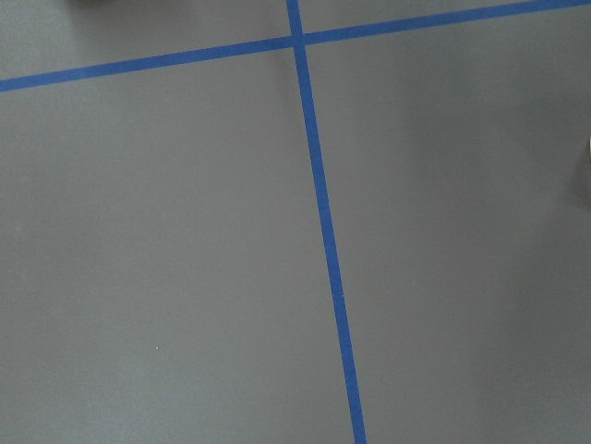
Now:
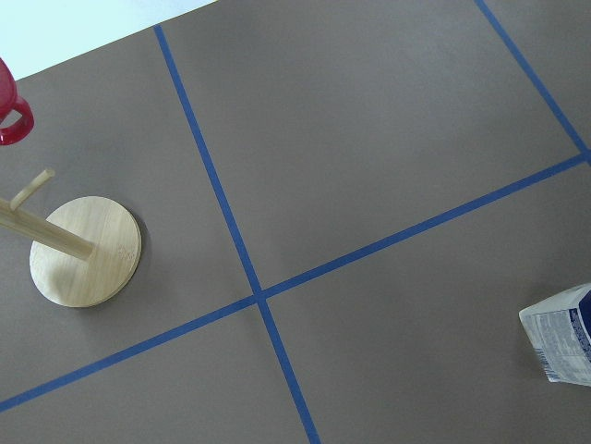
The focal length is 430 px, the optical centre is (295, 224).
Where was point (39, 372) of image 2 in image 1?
[10, 63]
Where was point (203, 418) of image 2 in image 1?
[204, 161]
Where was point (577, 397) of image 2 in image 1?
out of view
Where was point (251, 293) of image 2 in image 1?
[289, 34]
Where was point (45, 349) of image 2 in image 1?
[21, 37]
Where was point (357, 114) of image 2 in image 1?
out of view
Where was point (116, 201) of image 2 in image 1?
out of view
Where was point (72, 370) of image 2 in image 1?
[52, 70]
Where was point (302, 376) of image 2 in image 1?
[327, 143]
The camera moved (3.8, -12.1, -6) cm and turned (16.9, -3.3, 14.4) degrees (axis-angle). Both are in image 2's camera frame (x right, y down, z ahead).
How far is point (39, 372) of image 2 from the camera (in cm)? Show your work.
Match in image 1: (10, 63)
Lens distortion: small
Corrected for the turn = (10, 63) rotated by (-16.9, 3.3, -14.4) degrees = (41, 264)
Shift in y = 264 - 372 = -108 px
Pixels from centre = 264 - 224 = 40 px
Depth = (focal length * move down - pixels from centre * move ahead) / shift = (430 * (-12.1) - 40 * (-6)) / (-108) = (-5203 - (-240)) / (-108) = -4963 / (-108) = 46.0 cm
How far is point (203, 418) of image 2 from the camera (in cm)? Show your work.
Match in image 1: (204, 161)
Lens distortion: small
Corrected for the turn = (204, 161) rotated by (-16.9, 3.3, -14.4) degrees = (232, 309)
Shift in y = 309 - 418 = -109 px
Pixels from centre = 309 - 224 = 85 px
Depth = (focal length * move down - pixels from centre * move ahead) / shift = (430 * (-12.1) - 85 * (-6)) / (-109) = (-5203 - (-510)) / (-109) = -4693 / (-109) = 43.1 cm
